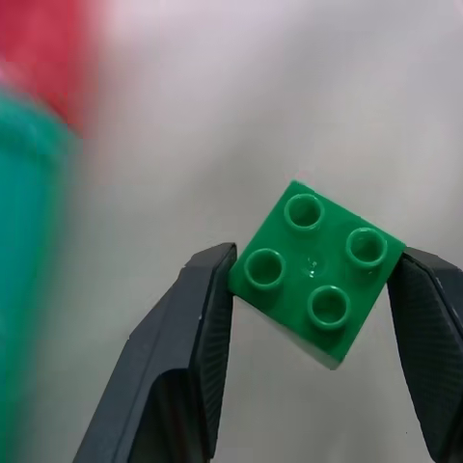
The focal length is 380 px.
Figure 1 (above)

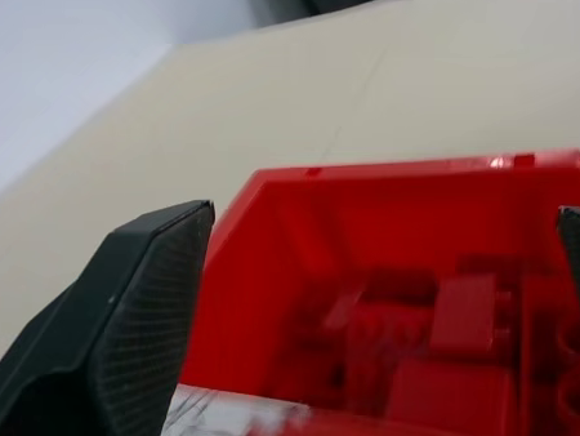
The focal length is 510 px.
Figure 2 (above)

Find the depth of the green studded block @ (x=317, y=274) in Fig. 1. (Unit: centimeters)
8.7 cm
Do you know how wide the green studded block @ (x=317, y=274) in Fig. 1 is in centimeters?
3.2 cm
